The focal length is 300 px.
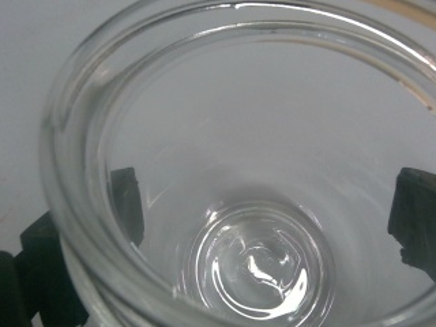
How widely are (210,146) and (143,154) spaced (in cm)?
4.2

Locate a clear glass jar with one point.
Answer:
[270, 169]

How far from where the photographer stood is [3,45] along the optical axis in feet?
0.758

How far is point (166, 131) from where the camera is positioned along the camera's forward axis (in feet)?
0.646

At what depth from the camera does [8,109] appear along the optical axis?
196mm

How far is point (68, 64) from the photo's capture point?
21.8cm

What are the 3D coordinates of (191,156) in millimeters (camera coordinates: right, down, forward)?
(-16, -5, 186)

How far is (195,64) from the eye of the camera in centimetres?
22.6

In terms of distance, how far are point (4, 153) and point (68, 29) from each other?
119 millimetres

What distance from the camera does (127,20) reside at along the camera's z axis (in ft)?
0.780

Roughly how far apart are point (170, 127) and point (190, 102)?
0.024 metres

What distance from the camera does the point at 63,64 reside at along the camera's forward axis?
0.218 meters

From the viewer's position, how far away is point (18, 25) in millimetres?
245

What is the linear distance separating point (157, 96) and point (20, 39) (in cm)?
12.0

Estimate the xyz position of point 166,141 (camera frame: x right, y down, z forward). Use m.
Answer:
(-0.032, -0.014, 0.193)
